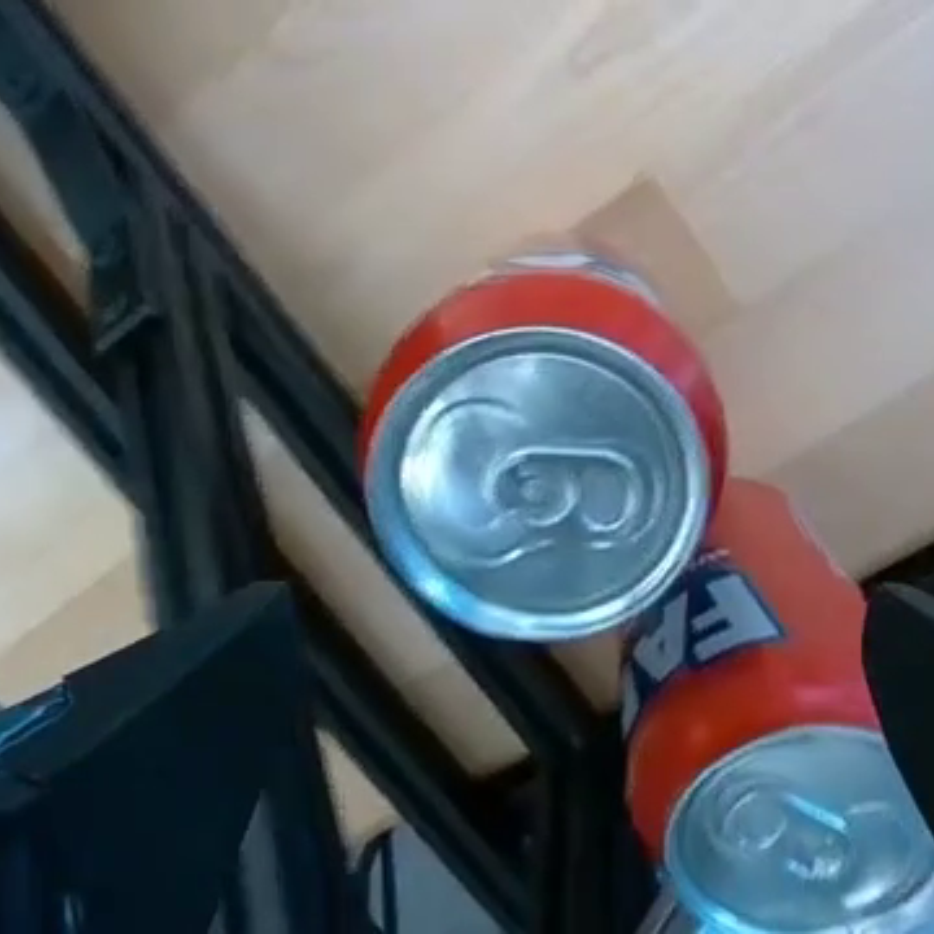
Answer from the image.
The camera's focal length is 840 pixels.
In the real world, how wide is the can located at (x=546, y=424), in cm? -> 6.1 centimeters
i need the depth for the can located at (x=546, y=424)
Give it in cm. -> 13.2 centimeters
